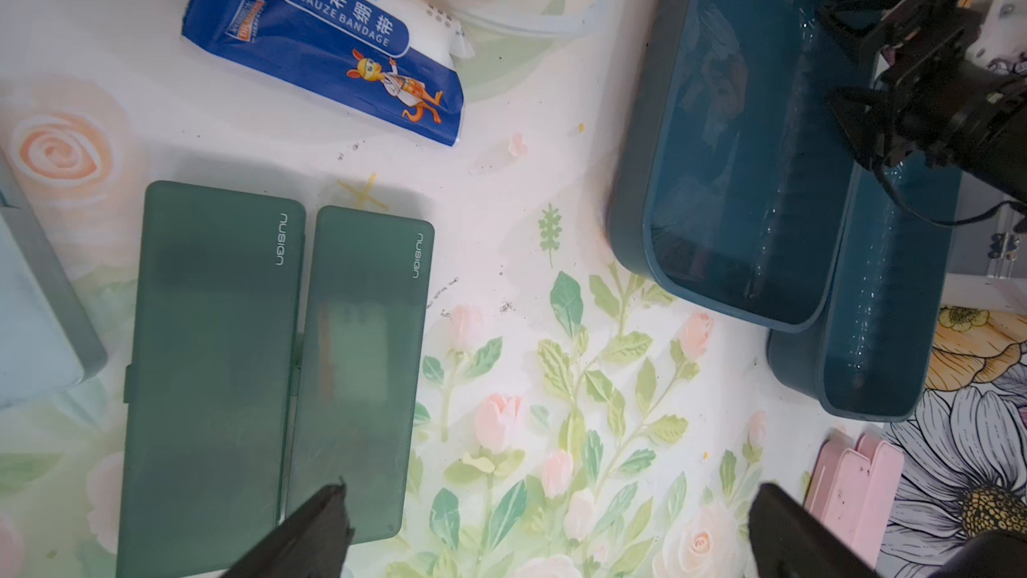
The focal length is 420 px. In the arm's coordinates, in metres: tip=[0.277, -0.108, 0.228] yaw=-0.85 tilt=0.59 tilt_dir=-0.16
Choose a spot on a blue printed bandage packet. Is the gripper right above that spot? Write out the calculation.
Blue printed bandage packet: pixel (292, 11)
Where the gripper would land: (413, 328)
Offset right in the picture ≈ -0.056 m
Offset up in the picture ≈ 0.166 m
Picture right, in the arm's axes = (cos(yaw), sin(yaw)) = (cos(-0.85), sin(-0.85)) = (0.660, -0.751)
Picture up, in the arm's axes = (-sin(yaw), cos(yaw)) = (0.751, 0.660)
Move = offset right × picture right + offset up × picture up = -0.056 × (0.660, -0.751) + 0.166 × (0.751, 0.660) = (0.088, 0.152) m
Target = tip + move = (0.277, -0.108) + (0.088, 0.152) = (0.365, 0.044) m
Distance to move = √(0.088² + 0.152²) = 0.176 m
Lined up (within 0.02 m)? 0.176 ≥ 0.02, so no
